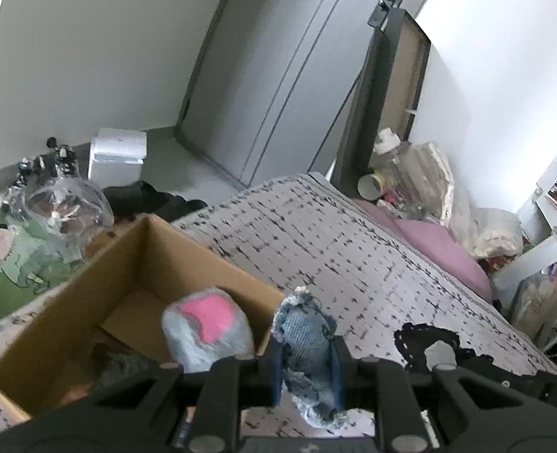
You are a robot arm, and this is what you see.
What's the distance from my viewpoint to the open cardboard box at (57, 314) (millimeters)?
It's 211 millimeters away.
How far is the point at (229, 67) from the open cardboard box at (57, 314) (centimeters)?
It's about 136.0 centimeters.
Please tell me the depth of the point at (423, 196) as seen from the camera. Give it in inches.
Somewhere near 31.5 inches.
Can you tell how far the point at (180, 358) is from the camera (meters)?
It's about 0.246 meters away.
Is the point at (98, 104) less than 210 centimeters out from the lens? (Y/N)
Y
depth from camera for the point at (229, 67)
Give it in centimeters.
Looks like 135.4 centimeters.
